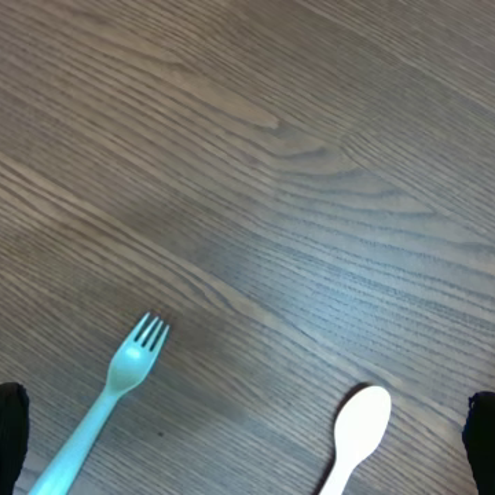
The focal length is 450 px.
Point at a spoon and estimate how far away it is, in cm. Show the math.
Position in the image: (363, 417)
Opposite edges: (335, 436), (375, 449)
Span in pixels = sqrt((375 - 335)**2 + (449 - 436)**2) = 42 px
Physical span ~ 2.9 cm
Depth = focal length * physical span / span in pixels = 450 * 2.9 / 42 = 31.1 cm
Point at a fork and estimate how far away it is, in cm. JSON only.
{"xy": [136, 355], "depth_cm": 29.8}
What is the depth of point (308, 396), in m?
0.308
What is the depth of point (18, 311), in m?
0.303
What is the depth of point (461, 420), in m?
0.313
